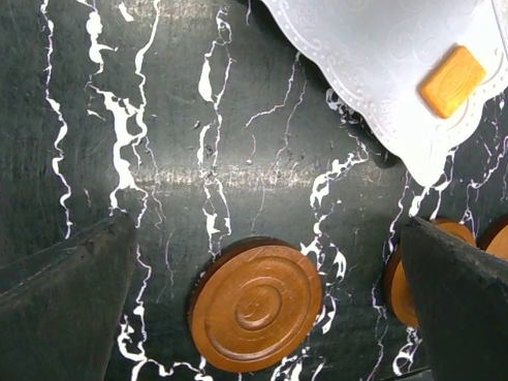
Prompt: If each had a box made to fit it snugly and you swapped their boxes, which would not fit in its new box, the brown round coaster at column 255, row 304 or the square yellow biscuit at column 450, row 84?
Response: The brown round coaster

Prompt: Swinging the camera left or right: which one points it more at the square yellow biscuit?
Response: Right

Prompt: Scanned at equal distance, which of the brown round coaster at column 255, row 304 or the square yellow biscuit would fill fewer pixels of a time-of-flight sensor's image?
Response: The square yellow biscuit

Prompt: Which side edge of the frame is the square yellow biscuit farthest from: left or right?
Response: Left

